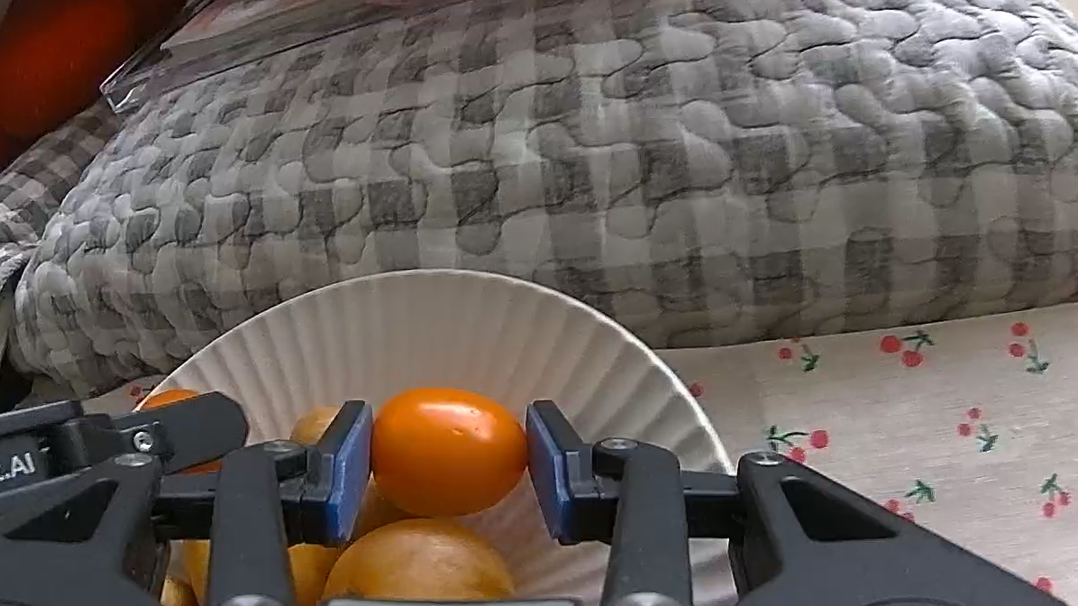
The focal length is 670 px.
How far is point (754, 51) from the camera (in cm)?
19.5
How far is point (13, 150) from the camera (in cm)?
45.1
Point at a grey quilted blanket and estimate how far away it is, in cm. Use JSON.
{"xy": [796, 126], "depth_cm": 17.9}
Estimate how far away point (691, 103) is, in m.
0.195
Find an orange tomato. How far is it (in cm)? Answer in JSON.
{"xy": [451, 452], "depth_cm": 13.4}
